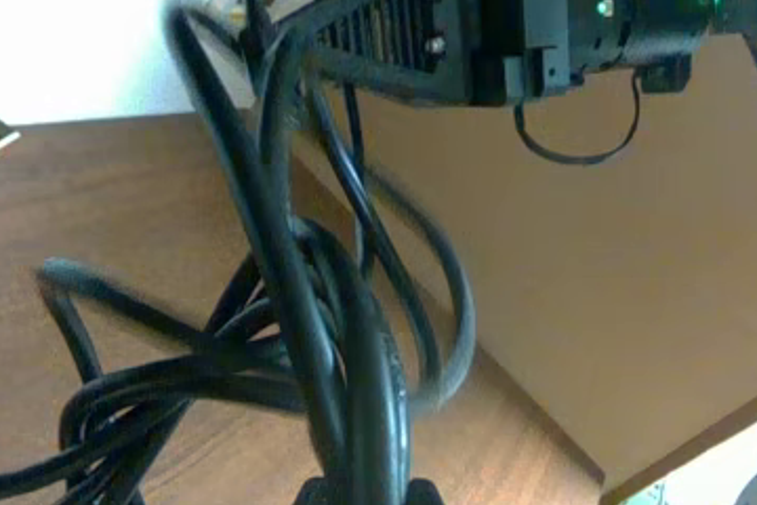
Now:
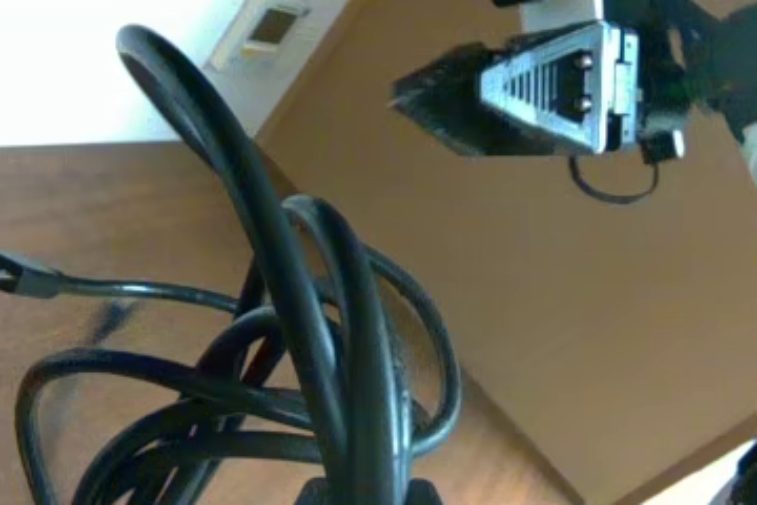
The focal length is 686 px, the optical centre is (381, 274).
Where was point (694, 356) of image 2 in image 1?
[719, 323]
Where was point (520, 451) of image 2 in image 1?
[537, 424]
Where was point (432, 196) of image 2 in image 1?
[438, 162]
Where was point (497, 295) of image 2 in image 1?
[509, 264]
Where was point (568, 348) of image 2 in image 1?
[585, 317]
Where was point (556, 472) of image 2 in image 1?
[575, 445]
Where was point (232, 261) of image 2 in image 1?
[230, 239]
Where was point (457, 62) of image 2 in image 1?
moved
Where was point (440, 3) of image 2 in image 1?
out of view
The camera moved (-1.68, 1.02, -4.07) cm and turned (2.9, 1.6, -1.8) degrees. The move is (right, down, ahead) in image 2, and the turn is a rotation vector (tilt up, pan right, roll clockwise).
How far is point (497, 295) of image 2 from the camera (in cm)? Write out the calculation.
In image 1: (509, 264)
Lens distortion: small
Corrected for the turn = (509, 264) rotated by (-2.9, -1.6, 1.8) degrees = (489, 302)
Disparity in x = 489 - 497 = -8 px, too small to triangulate
Depth by eye ≈ 104.0 cm
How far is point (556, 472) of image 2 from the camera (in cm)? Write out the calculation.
In image 1: (575, 445)
Lens distortion: small
Corrected for the turn = (575, 445) rotated by (-2.9, -1.6, 1.8) degrees = (551, 487)
Disparity in y = 487 - 472 = 15 px
Pixels from centre = 487 - 274 = 213 px
Depth = (focal length * move down - pixels from centre * move ahead) / disparity = (686 * 1.02 - 213 * (-4.07)) / 15 = (699.72 - (-866.91)) / 15 = 1566.63 / 15 = 104.4 cm
